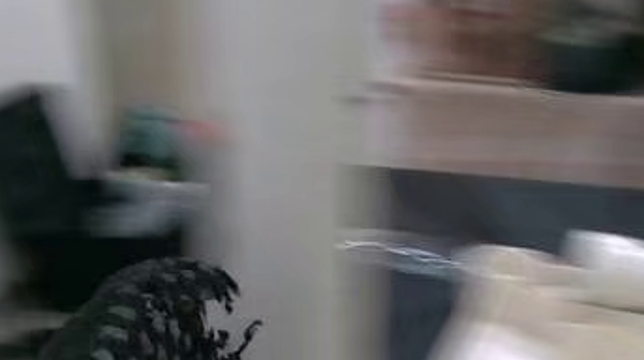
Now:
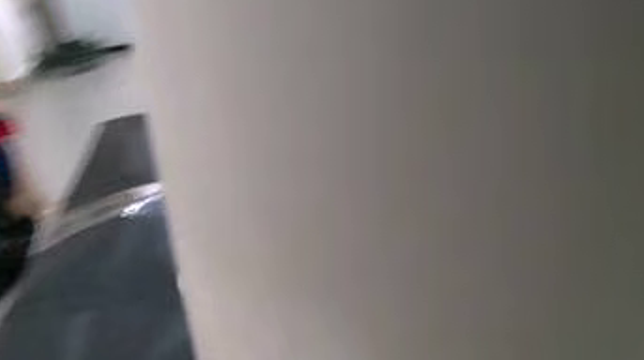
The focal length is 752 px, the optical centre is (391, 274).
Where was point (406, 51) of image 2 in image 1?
out of view
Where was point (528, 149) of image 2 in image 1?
out of view
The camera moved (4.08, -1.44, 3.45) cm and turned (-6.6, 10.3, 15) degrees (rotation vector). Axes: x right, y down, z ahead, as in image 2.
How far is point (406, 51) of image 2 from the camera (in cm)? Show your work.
Match in image 1: out of view, so can't triangulate
Depth ≈ 4.3 cm
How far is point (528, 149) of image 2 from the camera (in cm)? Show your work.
Match in image 1: out of view, so can't triangulate
Depth ≈ 4.3 cm
